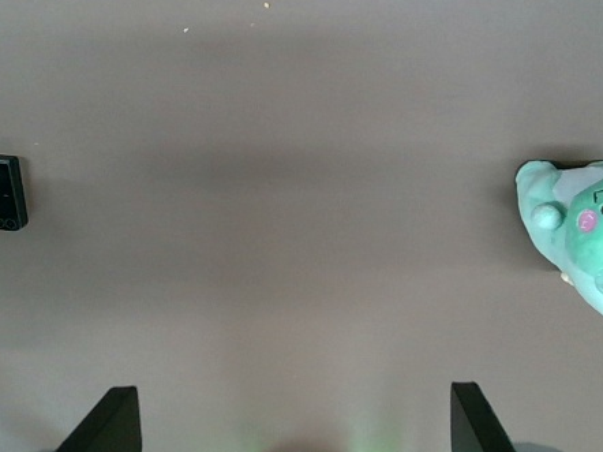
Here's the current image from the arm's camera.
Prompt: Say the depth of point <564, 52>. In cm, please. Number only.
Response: 46

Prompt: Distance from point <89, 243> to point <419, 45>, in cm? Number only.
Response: 42

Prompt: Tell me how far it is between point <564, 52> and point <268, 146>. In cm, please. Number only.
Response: 29

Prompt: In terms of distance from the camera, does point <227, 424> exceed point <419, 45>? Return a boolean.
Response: true

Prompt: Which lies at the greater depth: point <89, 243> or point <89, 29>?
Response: point <89, 243>

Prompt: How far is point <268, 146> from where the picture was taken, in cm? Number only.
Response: 54

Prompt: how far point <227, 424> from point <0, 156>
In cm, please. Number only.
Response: 42

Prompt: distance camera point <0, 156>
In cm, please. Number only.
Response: 57

